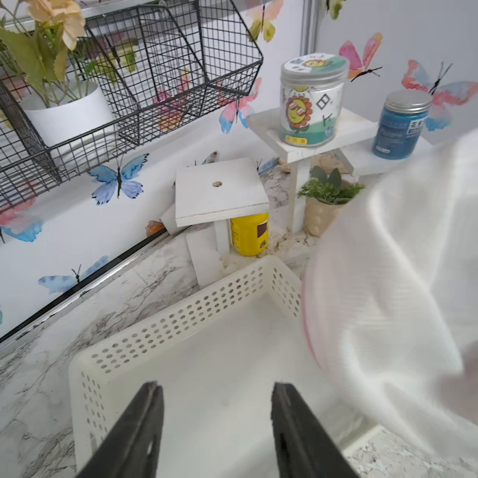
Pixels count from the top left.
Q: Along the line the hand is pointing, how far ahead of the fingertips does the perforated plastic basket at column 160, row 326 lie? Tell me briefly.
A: About 9.7 inches along the axis.
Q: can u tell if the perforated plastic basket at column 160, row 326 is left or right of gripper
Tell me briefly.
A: Left!
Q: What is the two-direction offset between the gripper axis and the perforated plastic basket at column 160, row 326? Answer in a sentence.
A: Move the gripper 3.3 inches to the left and 7.9 inches down.
